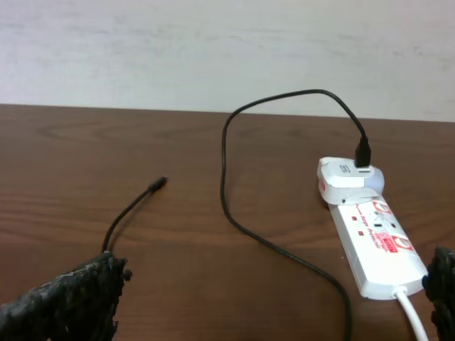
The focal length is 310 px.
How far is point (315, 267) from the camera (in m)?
0.296
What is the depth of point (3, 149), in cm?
45.4
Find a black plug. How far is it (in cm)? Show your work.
Pixel: (363, 151)
Edge pixels: (361, 167), (364, 136)
Size in the image = sqrt((364 - 361)^2 + (167 - 136)^2) = 31 px
Real size: about 3.6 cm
Distance from the camera = focal length * real size / size in the image = 310 * 3.6 / 31 = 36.0 cm
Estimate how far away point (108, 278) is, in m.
0.089
